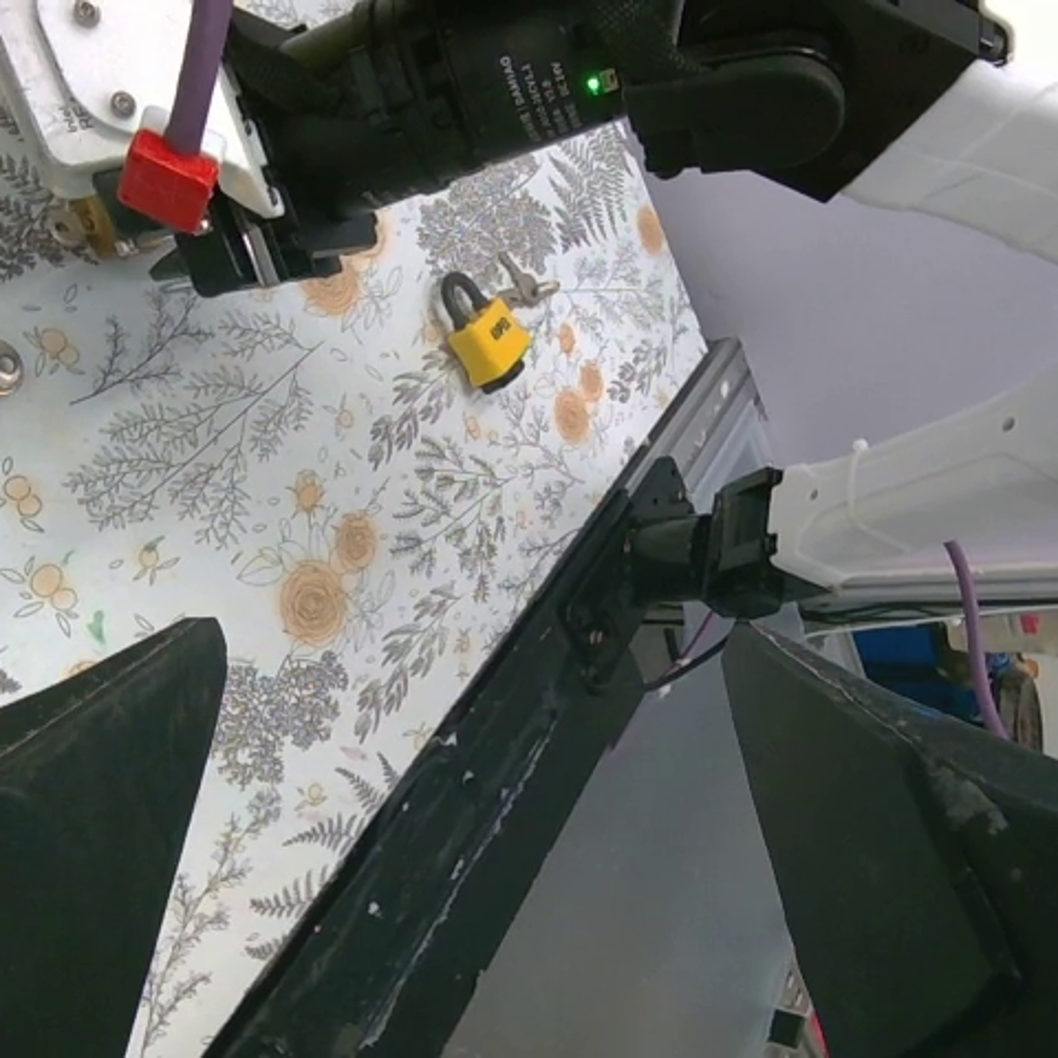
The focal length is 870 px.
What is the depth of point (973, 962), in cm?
7.6
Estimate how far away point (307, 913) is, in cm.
41.2
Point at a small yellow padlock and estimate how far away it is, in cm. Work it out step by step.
Pixel: (488, 340)
Endpoints: (451, 274), (511, 380)
Size in pixels = sqrt((511 - 451)^2 + (380 - 274)^2) = 122 px
Physical size: about 7.1 cm
Depth = focal length * physical size / size in pixels = 870 * 7.1 / 122 = 50.6 cm
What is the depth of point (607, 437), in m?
0.640
